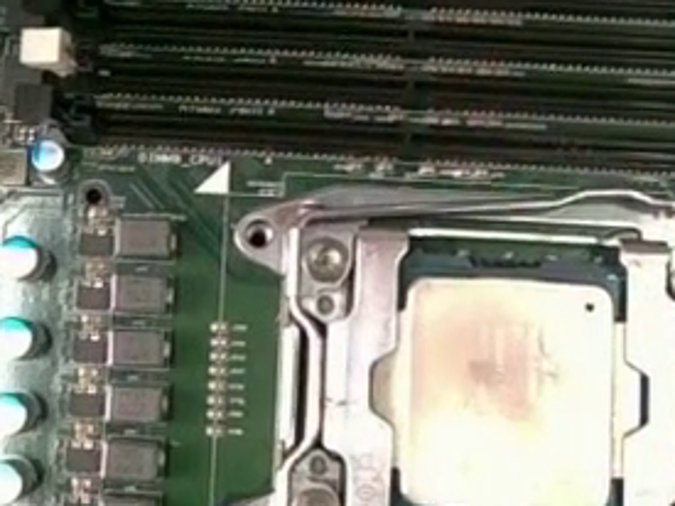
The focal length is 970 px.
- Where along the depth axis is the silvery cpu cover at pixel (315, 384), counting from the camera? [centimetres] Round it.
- around 18 cm
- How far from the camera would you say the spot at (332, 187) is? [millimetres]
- around 189 mm
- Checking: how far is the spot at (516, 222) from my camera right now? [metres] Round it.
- around 0.19 m
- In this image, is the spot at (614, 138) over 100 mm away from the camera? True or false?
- true
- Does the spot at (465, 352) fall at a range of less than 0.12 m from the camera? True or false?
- false
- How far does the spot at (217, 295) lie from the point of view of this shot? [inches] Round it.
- around 7 in
